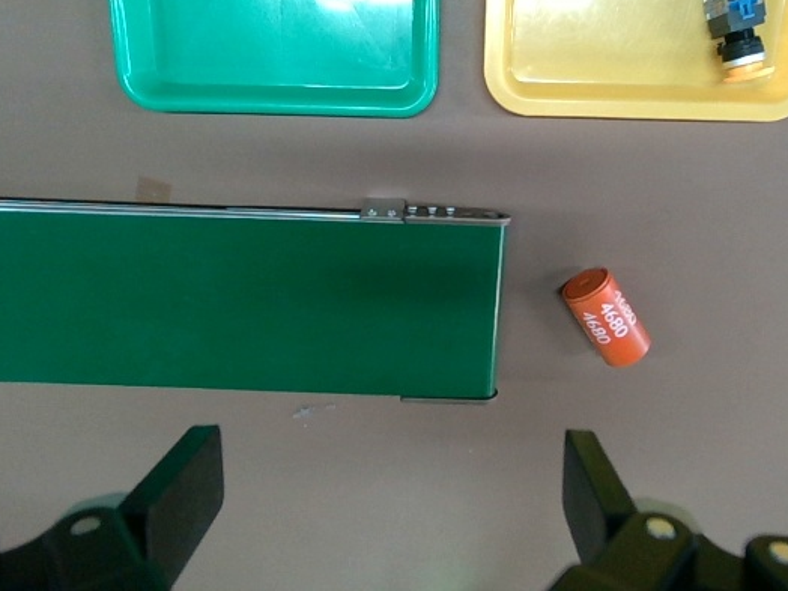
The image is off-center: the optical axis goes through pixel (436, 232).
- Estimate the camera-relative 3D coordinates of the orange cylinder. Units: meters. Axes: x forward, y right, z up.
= (0.494, 0.134, -0.056)
